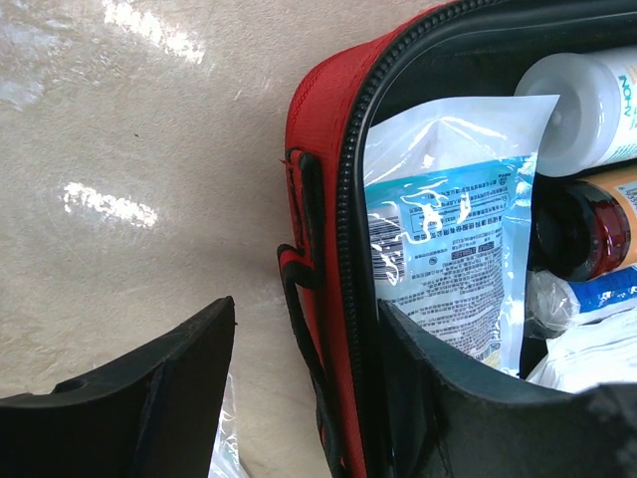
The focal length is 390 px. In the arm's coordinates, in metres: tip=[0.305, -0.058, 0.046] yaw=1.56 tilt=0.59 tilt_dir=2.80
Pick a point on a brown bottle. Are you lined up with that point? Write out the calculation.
Brown bottle: at (584, 218)
Spot straight below the gripper: (303, 306)
Offset right in the image ≈ 0.116 m
Offset up in the image ≈ 0.031 m
Image right, in the arm's axes = (cos(yaw), sin(yaw)) = (cos(1.56), sin(1.56)) = (0.011, 1.000)
Image up, in the arm's axes = (-sin(yaw), cos(yaw)) = (-1.000, 0.011)
Move = offset right × image right + offset up × image up = 0.116 × (0.011, 1.000) + 0.031 × (-1.000, 0.011) = (-0.030, 0.116) m
Goal = tip + move = (0.305, -0.058) + (-0.030, 0.116) = (0.275, 0.058) m
Length of the move = √((-0.030)² + 0.116²) = 0.120 m
Lined up (within 0.02 m)? 0.120 ≥ 0.02, so no
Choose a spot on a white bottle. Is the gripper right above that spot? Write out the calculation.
White bottle: at (591, 129)
Spot straight below the gripper: (303, 306)
Offset right in the image ≈ 0.101 m
Offset up in the image ≈ 0.066 m
Image right, in the arm's axes = (cos(yaw), sin(yaw)) = (cos(1.56), sin(1.56)) = (0.011, 1.000)
Image up, in the arm's axes = (-sin(yaw), cos(yaw)) = (-1.000, 0.011)
Move = offset right × image right + offset up × image up = 0.101 × (0.011, 1.000) + 0.066 × (-1.000, 0.011) = (-0.065, 0.102) m
Goal = tip + move = (0.305, -0.058) + (-0.065, 0.102) = (0.240, 0.044) m
Length of the move = √((-0.065)² + 0.102²) = 0.121 m
Lined up (within 0.02 m)? 0.121 ≥ 0.02, so no
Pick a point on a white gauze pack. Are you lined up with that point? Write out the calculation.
White gauze pack: at (450, 168)
Spot straight below the gripper: (303, 306)
Offset right in the image ≈ 0.059 m
Offset up in the image ≈ 0.051 m
Image right, in the arm's axes = (cos(yaw), sin(yaw)) = (cos(1.56), sin(1.56)) = (0.011, 1.000)
Image up, in the arm's axes = (-sin(yaw), cos(yaw)) = (-1.000, 0.011)
Move = offset right × image right + offset up × image up = 0.059 × (0.011, 1.000) + 0.051 × (-1.000, 0.011) = (-0.050, 0.060) m
Goal = tip + move = (0.305, -0.058) + (-0.050, 0.060) = (0.255, 0.002) m
Length of the move = √((-0.050)² + 0.060²) = 0.078 m
Lined up (within 0.02 m)? 0.078 ≥ 0.02, so no
